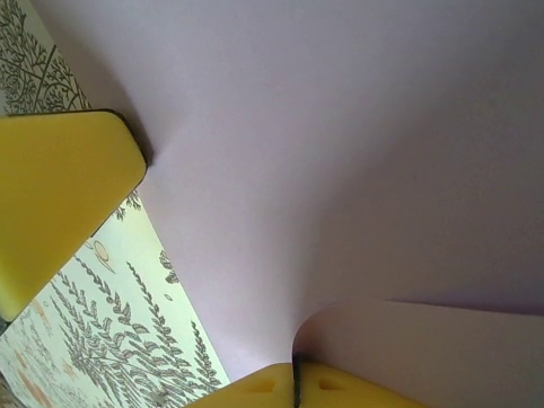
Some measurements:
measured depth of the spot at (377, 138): 0.06 m.
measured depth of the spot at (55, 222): 0.08 m.
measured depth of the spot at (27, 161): 0.08 m.
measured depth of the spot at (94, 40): 0.09 m.
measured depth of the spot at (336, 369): 0.08 m.
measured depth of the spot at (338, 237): 0.07 m.
